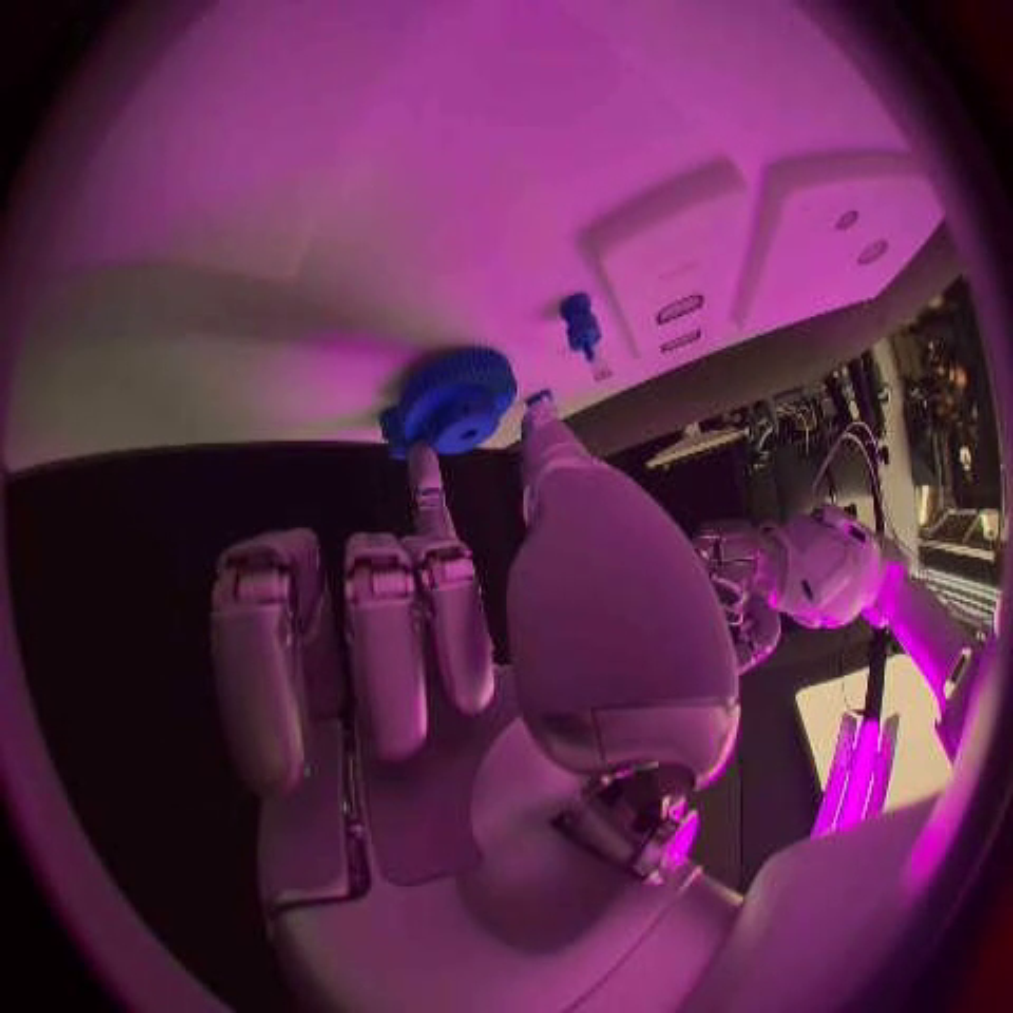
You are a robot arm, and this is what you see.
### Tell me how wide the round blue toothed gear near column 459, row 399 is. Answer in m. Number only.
0.043

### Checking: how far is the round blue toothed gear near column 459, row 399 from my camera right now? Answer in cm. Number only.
12.8

